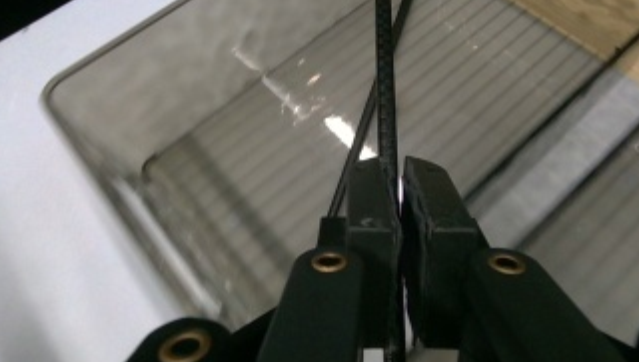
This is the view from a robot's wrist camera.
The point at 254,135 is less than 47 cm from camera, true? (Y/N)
Y
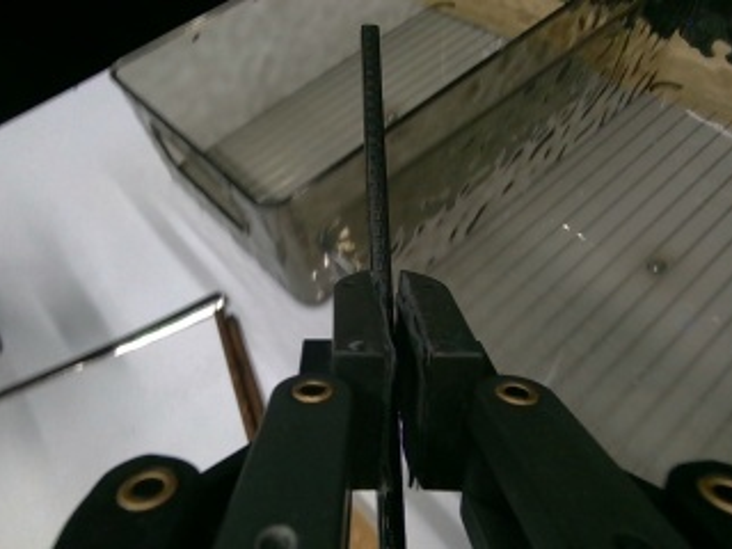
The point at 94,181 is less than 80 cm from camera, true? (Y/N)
Y
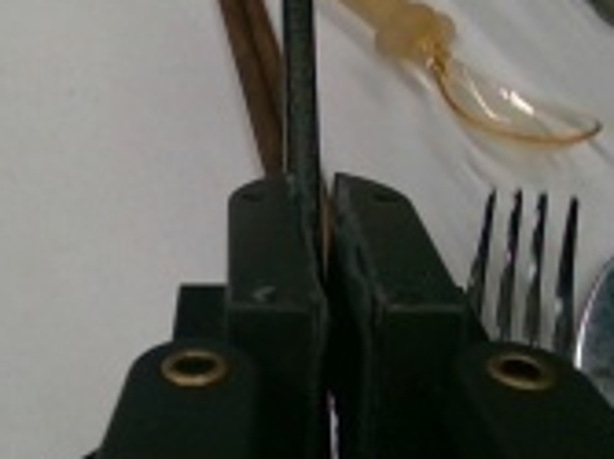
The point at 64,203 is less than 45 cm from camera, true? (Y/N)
Y
